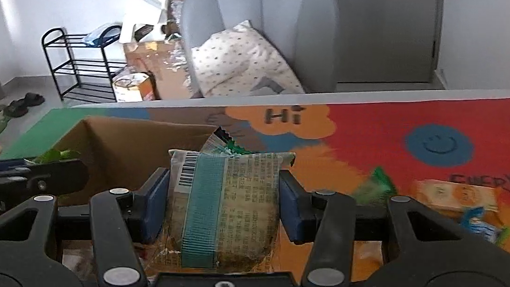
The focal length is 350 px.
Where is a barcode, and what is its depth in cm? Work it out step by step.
Position in the image: (190, 160)
Endpoints: (184, 186), (191, 153)
Size in the image = √((191 - 184)² + (186 - 153)²) = 34 px
Actual size ≈ 1.3 cm
Depth = focal length · actual size / size in the image = 350 · 1.3 / 34 = 13.4 cm
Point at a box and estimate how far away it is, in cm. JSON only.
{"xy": [120, 150], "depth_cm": 34.6}
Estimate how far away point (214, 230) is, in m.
0.112
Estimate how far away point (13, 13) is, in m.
2.349
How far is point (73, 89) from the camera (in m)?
2.416
